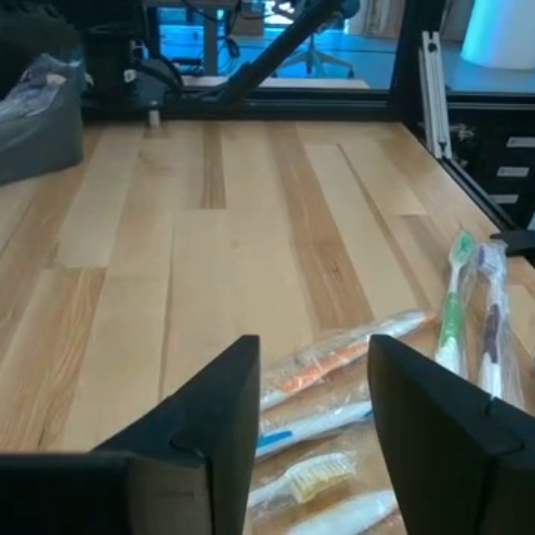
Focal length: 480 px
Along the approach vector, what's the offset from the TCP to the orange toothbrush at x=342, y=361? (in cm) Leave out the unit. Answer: 14.8
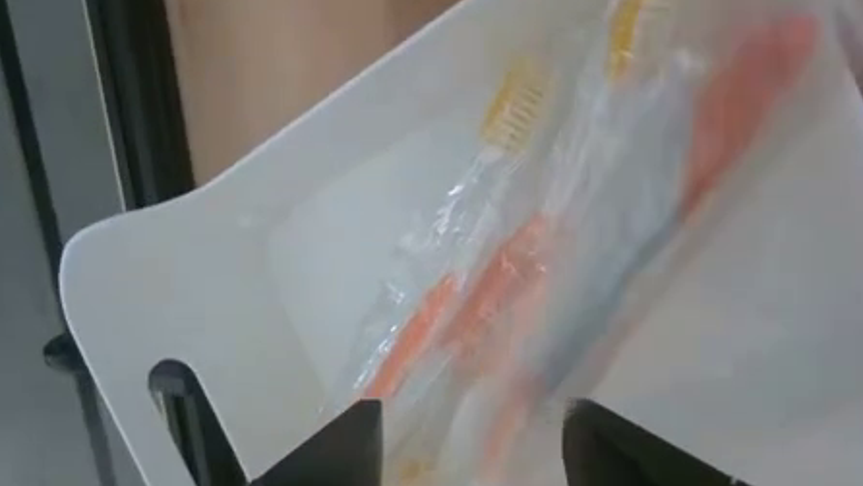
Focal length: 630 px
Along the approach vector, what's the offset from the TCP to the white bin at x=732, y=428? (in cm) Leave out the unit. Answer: 6.3
